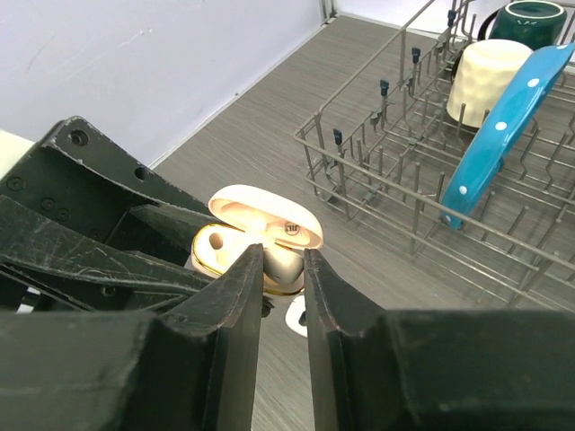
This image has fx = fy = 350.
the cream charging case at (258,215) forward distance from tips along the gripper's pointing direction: 1.8 cm
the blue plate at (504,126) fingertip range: 21.9 cm
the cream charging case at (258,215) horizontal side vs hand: left
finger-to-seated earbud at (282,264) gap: 0.3 cm
